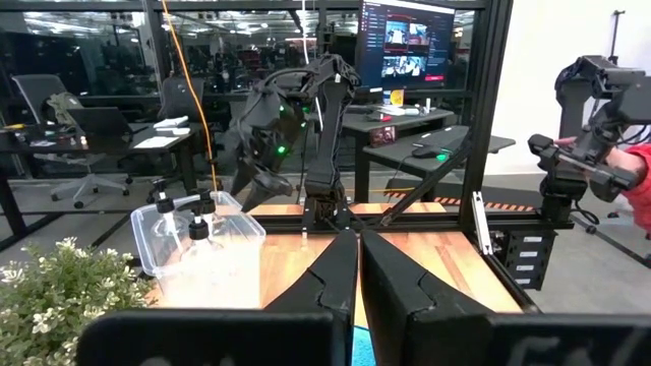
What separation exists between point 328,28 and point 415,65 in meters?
1.90

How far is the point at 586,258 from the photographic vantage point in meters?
2.19

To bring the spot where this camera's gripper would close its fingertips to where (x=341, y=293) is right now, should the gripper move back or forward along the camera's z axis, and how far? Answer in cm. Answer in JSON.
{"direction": "back", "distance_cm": 4.6}

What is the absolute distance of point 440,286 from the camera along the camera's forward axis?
67mm

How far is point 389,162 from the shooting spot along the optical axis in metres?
1.24

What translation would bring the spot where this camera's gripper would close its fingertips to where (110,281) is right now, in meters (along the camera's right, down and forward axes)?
(-0.268, 0.092, 0.276)

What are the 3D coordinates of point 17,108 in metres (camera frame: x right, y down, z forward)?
(-2.844, -0.721, 2.987)

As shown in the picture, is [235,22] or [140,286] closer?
[140,286]

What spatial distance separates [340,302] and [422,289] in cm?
1.8

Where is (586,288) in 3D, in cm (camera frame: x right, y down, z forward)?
(151.6, 59.5, 191.3)

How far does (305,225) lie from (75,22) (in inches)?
147.51

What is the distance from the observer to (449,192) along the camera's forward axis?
3.191 ft

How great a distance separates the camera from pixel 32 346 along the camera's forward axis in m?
0.33

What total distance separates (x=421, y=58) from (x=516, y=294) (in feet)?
3.66

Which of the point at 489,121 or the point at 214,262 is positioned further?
the point at 489,121

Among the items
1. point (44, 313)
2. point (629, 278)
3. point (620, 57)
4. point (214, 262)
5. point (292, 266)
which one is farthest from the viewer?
point (620, 57)

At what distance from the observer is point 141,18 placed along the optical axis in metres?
3.20

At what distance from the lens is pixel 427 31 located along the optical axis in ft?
4.59

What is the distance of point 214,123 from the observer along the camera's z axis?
11.647 feet

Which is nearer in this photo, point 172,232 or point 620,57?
point 172,232

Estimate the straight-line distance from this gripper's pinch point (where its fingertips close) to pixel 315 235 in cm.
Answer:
73.1

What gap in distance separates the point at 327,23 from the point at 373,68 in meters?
2.11

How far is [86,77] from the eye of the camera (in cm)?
330.5

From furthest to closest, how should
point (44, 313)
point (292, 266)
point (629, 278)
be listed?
point (629, 278), point (292, 266), point (44, 313)

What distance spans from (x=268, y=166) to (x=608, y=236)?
2863 mm

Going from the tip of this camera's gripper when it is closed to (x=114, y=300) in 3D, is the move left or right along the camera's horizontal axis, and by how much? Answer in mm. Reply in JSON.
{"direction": "left", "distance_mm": 256}

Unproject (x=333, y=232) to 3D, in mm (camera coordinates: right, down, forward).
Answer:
(12, 113, 822)
